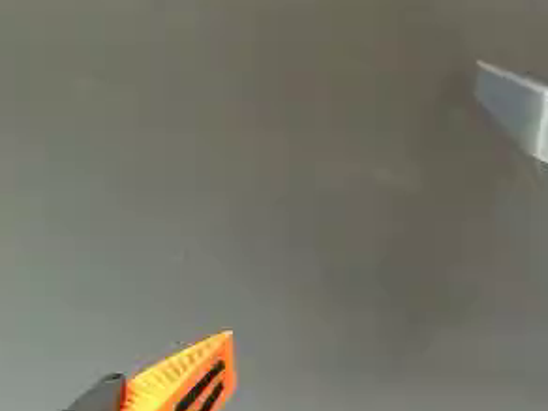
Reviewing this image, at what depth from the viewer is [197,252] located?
0.265m

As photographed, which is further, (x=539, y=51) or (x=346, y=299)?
(x=346, y=299)

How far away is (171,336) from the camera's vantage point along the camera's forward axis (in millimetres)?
312

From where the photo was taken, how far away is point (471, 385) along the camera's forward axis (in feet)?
0.877

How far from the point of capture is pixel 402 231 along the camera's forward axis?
221 millimetres

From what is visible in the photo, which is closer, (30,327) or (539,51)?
(539,51)

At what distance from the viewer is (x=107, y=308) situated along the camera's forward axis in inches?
12.30

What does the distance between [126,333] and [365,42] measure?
24.3 cm

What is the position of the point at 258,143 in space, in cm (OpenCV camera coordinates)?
(-0.6, -2.8, 21.8)

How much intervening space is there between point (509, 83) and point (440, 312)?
0.478 feet

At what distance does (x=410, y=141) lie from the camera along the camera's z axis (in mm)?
196

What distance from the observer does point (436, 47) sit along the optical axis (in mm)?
173

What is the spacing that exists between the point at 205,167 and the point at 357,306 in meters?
0.113

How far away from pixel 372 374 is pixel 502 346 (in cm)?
8.7

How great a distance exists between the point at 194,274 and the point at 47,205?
0.267 ft

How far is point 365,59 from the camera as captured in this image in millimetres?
184

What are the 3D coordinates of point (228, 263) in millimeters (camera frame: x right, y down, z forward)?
(-24, 33, 264)

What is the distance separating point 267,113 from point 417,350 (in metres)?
0.167

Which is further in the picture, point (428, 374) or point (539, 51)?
point (428, 374)

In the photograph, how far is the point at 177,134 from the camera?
8.97 inches

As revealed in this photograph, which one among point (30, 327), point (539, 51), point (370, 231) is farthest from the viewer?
point (30, 327)

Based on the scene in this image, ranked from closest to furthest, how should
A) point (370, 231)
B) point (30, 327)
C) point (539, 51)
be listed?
point (539, 51) < point (370, 231) < point (30, 327)

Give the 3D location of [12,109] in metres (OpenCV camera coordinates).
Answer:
(-0.116, -0.043, 0.246)
